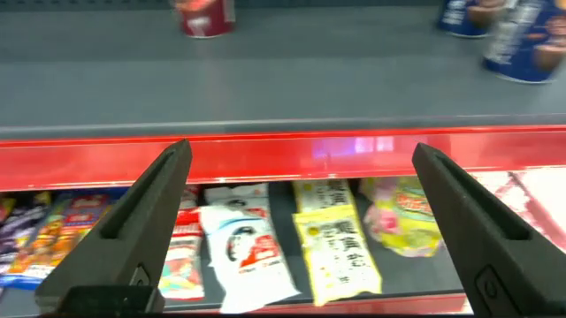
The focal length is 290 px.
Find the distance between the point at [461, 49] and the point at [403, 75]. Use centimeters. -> 11 centimeters
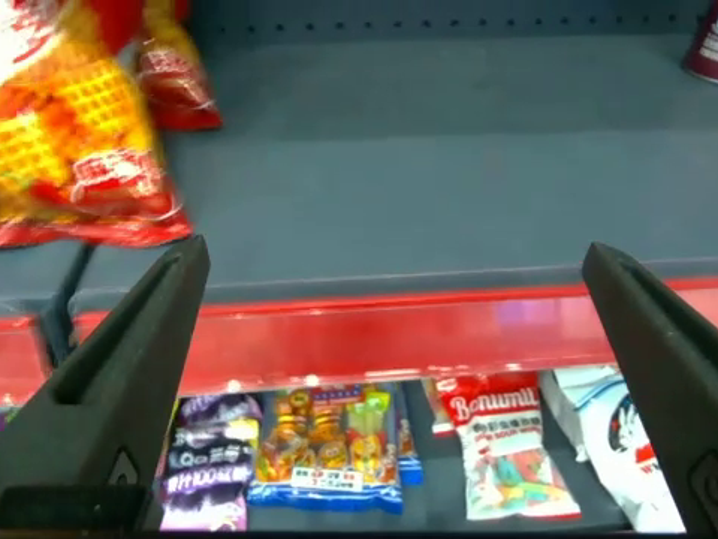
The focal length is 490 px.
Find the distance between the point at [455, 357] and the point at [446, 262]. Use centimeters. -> 4 centimeters
